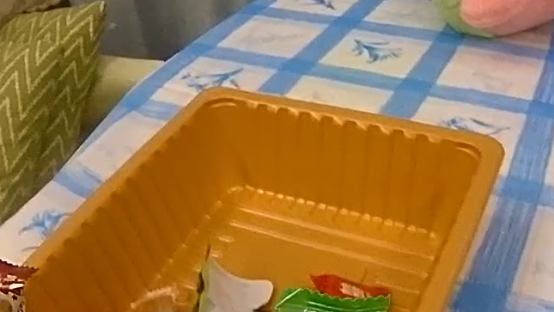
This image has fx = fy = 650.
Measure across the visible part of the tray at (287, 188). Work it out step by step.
True size: about 23.3 cm
Edge pixels: (58, 228), (480, 218)
Size in the image = sqrt((480 - 58)^2 + (228 - 218)^2) = 422 px
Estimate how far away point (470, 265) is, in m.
0.390
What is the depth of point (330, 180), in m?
0.434
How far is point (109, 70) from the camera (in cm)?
105.8
